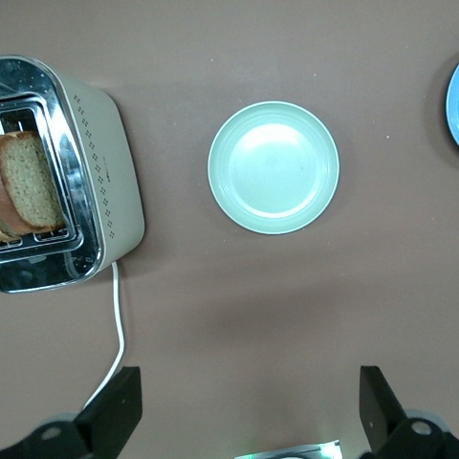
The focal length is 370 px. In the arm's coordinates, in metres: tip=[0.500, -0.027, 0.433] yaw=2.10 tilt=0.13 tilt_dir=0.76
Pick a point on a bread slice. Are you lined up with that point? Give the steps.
Bread slice: at (14, 166)
Where the gripper would land: (260, 216)
Gap right in the image: about -0.243 m
Gap up in the image: about 0.090 m
Image right, in the arm's axes = (cos(yaw), sin(yaw)) = (cos(2.10), sin(2.10)) = (-0.505, 0.863)
Image up, in the arm's axes = (-sin(yaw), cos(yaw)) = (-0.863, -0.505)
Move = gap right * image right + gap up * image up = -0.243 * (-0.505, 0.863) + 0.090 * (-0.863, -0.505) = (0.045, -0.255) m
New position = tip + move = (0.500, -0.027) + (0.045, -0.255) = (0.545, -0.282) m
Distance to move = sqrt(0.045^2 + (-0.255)^2) = 0.259 m
Lined up (within 0.02 m)? 0.259 >= 0.02, so no
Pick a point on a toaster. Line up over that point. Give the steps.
Toaster: at (14, 93)
Where the gripper would land: (260, 216)
Gap right in the image: about -0.246 m
Gap up in the image: about 0.164 m
Image right, in the arm's axes = (cos(yaw), sin(yaw)) = (cos(2.10), sin(2.10)) = (-0.505, 0.863)
Image up, in the arm's axes = (-sin(yaw), cos(yaw)) = (-0.863, -0.505)
Move = gap right * image right + gap up * image up = -0.246 * (-0.505, 0.863) + 0.164 * (-0.863, -0.505) = (-0.017, -0.295) m
New position = tip + move = (0.500, -0.027) + (-0.017, -0.295) = (0.483, -0.322) m
Distance to move = sqrt((-0.017)^2 + (-0.295)^2) = 0.295 m
Lined up before the move (within 0.02 m)? 0.295 >= 0.02, so no
